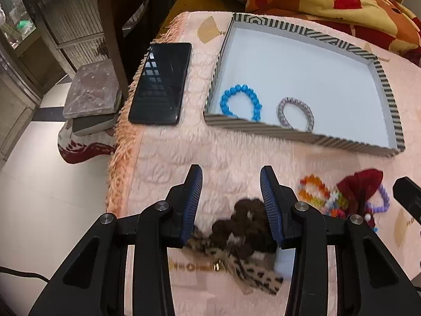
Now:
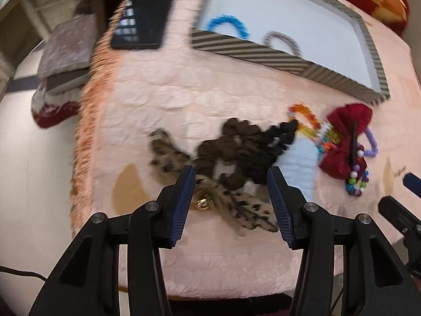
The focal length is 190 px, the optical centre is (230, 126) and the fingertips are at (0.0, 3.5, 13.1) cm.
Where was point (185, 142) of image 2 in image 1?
[202, 218]
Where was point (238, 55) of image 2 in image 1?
[251, 131]
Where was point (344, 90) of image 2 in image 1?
[358, 150]
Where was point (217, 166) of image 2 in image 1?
[229, 239]
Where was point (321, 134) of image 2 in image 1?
[329, 204]
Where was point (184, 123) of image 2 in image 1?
[201, 201]
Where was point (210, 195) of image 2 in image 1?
[223, 261]
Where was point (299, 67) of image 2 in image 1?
[311, 139]
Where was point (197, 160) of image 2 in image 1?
[212, 235]
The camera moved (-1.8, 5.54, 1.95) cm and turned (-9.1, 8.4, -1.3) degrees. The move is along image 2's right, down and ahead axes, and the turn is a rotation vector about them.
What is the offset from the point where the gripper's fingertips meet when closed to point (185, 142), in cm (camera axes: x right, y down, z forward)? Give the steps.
In image 1: (202, 218)
Lens distortion: too large to triangulate
Estimated depth ≈ 18.5 cm
Right of the camera = (x − centre x) × depth / focal length = (185 − 230) × 18.5 / 190 = -4.4 cm
Down from the camera = (y − centre y) × depth / focal length = (142 − 126) × 18.5 / 190 = 1.6 cm
From the fingertips = (right, down, depth) − fingertips = (-4.4, 1.6, 18.5) − (0.0, 3.5, 13.1) = (-4.4, -1.9, 5.4) cm
Between the fingers? no
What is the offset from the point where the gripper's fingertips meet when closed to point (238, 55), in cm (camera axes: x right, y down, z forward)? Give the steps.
In image 1: (251, 131)
Lens distortion: too large to triangulate
Estimated depth ≈ 21.9 cm
Right of the camera ≈ 1.0 cm
Down from the camera ≈ -8.6 cm
From the fingertips = (right, down, depth) − fingertips = (1.0, -8.6, 21.9) − (0.0, 3.5, 13.1) = (1.0, -12.1, 8.8) cm
Between the fingers? no
